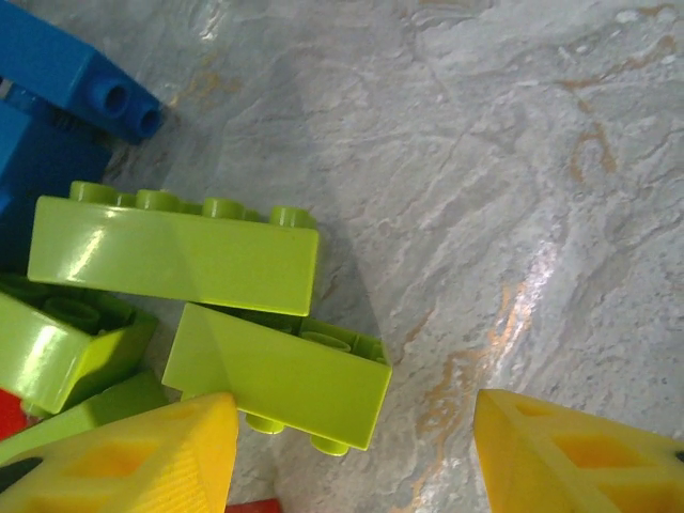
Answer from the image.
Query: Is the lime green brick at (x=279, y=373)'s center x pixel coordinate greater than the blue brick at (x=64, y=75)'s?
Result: Yes.
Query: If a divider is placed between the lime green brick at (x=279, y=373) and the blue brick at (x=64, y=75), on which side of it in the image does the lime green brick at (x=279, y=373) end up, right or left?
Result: Right.
